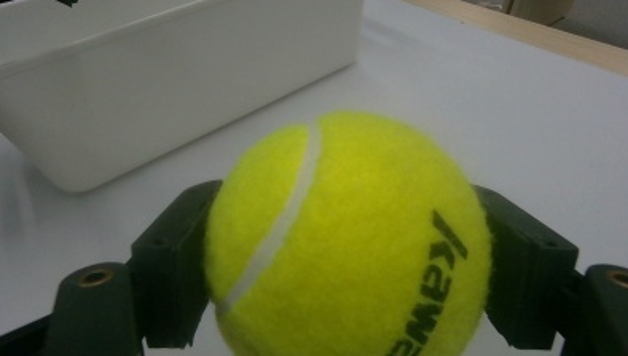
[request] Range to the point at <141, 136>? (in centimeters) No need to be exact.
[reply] ~22cm
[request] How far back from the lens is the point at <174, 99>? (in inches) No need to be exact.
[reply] ~9in
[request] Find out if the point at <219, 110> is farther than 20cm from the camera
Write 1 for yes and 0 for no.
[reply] 1
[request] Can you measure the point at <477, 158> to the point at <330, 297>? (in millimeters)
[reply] ~216mm
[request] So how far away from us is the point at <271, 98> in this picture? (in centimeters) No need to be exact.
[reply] ~28cm
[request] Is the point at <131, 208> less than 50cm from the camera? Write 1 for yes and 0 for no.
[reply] 1
